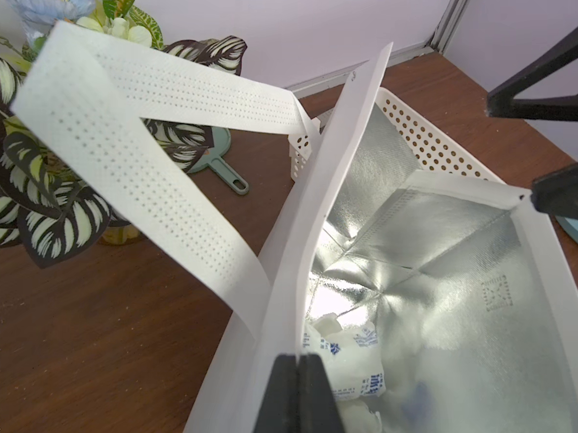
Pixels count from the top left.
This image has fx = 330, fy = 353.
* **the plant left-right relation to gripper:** left
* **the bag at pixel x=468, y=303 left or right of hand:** right
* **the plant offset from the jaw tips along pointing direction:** 4 inches
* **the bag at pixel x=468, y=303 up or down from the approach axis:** down
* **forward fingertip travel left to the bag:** 5 inches
